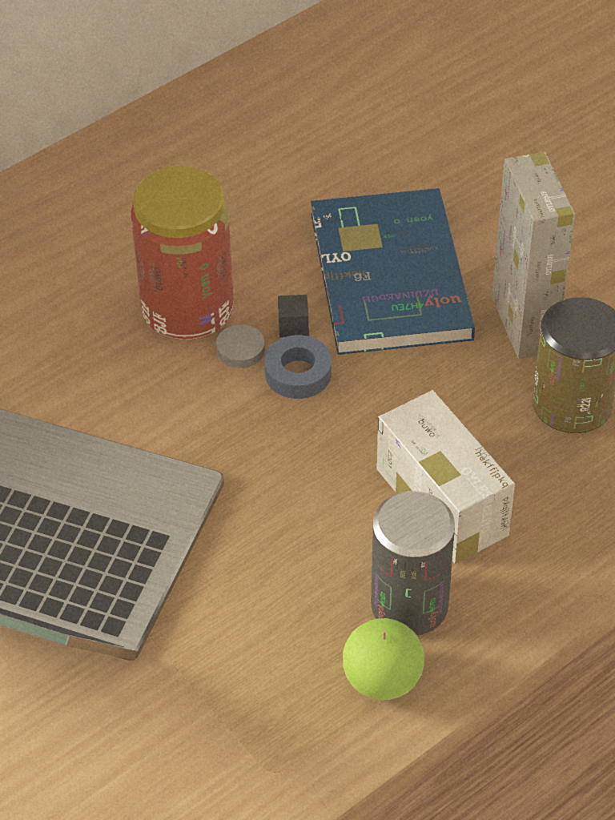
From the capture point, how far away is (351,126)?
207.4cm

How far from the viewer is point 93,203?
6.569 ft

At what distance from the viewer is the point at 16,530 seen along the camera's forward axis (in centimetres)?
172.2

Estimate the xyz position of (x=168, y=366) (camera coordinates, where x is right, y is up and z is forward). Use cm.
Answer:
(-13.1, 4.1, 186.0)

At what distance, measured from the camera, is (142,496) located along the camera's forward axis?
1.745m

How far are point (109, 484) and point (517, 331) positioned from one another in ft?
1.337

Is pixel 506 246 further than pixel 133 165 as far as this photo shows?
No

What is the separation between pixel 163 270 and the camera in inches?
71.09

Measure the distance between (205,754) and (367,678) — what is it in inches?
5.69

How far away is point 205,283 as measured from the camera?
182.3 cm

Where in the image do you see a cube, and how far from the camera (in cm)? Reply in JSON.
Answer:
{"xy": [293, 315], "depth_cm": 186.2}

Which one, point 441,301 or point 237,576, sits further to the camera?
point 441,301

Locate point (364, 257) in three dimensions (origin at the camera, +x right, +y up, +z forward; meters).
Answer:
(0.056, 0.149, 1.923)

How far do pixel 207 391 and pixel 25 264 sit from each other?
25.0 centimetres

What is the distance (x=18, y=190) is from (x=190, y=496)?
44.8 cm

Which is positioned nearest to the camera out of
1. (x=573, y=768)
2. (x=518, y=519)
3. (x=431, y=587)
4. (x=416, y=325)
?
(x=431, y=587)

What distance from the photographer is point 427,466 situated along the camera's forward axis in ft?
5.523

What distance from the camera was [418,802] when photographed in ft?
7.773

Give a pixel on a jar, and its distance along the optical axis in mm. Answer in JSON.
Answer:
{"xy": [182, 252], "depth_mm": 1785}
